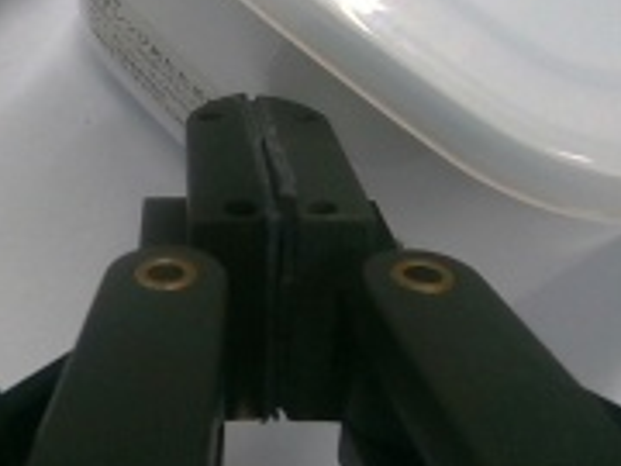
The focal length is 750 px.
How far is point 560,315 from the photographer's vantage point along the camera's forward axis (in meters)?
0.148

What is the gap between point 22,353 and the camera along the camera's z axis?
120 mm

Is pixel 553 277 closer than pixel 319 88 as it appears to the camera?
No

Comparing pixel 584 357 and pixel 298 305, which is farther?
pixel 584 357

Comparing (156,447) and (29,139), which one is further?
(29,139)

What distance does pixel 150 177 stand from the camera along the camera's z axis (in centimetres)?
13.9

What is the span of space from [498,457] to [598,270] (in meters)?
0.108

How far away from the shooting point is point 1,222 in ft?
0.420

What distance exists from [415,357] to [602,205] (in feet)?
0.107

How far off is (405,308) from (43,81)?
101mm

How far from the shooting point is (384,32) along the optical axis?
3.23 inches

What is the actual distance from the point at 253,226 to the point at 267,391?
19mm

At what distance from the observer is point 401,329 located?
6.8cm

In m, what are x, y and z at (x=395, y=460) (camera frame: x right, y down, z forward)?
(0.008, 0.022, 0.075)

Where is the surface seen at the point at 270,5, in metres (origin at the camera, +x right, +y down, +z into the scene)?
(-0.005, -0.027, 0.087)

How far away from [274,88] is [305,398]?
0.043 meters

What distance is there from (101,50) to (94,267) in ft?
0.145

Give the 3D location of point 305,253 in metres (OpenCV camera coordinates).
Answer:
(-0.001, 0.002, 0.081)

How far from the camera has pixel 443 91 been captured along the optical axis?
8.2 cm

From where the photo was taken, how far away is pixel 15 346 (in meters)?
0.120

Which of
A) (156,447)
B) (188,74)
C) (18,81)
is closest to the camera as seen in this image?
(156,447)

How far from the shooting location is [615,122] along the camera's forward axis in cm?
8.3

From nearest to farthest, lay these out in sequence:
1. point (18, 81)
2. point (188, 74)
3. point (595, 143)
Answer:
point (595, 143) → point (188, 74) → point (18, 81)
